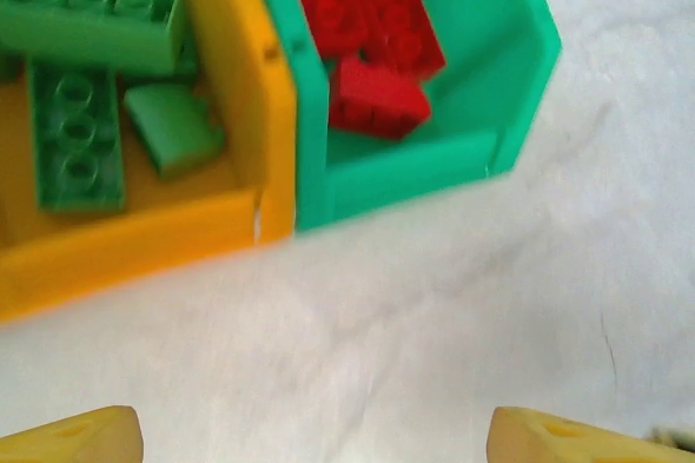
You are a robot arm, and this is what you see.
Operator: Would going 3.2 cm forward leave the gripper's fingertips short of the orange-yellow bin near (15,259)? (yes/no)
Robot: Yes
Operator: Should the gripper move to the right or to the left in order to line up with the orange-yellow bin near (15,259)?
Robot: left
